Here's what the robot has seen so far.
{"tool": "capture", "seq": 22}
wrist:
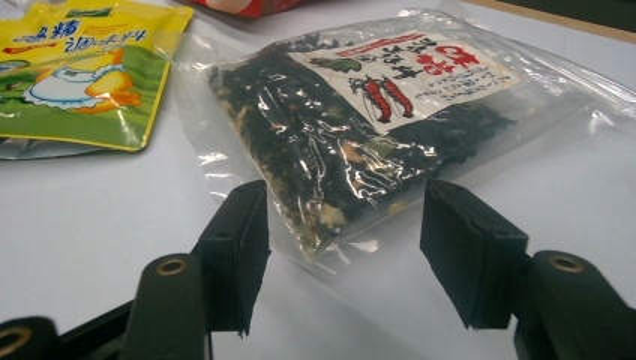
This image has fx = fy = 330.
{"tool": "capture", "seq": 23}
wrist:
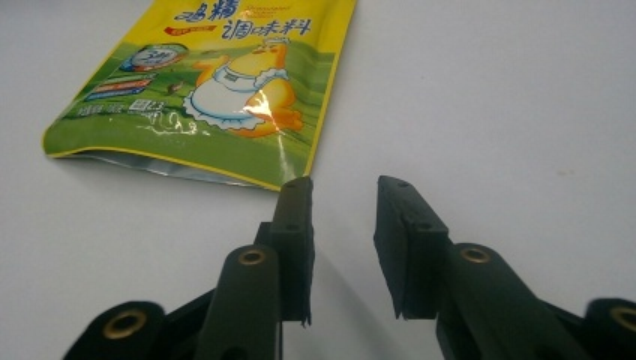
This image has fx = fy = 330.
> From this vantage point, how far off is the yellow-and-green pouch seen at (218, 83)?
About 168 millimeters.
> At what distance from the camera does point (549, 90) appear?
About 188 millimeters.
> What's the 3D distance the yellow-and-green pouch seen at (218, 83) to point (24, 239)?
About 115 millimeters.
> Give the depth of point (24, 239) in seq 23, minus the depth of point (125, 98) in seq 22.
-49 millimeters.
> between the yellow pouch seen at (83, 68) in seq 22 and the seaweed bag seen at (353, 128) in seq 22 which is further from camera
The yellow pouch.
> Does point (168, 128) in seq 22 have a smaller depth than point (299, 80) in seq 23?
No.
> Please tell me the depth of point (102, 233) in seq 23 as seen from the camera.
About 149 millimeters.
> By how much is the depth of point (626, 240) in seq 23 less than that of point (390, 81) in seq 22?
57 millimeters.
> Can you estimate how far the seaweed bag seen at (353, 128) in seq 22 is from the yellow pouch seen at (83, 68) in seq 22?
About 178 millimeters.
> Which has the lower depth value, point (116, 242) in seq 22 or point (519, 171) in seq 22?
Point (116, 242) in seq 22.
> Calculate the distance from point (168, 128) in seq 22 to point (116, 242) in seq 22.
About 82 millimeters.
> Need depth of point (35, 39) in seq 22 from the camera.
About 246 millimeters.
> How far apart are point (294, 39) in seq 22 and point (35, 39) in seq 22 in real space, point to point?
About 197 millimeters.
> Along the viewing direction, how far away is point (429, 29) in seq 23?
About 229 millimeters.
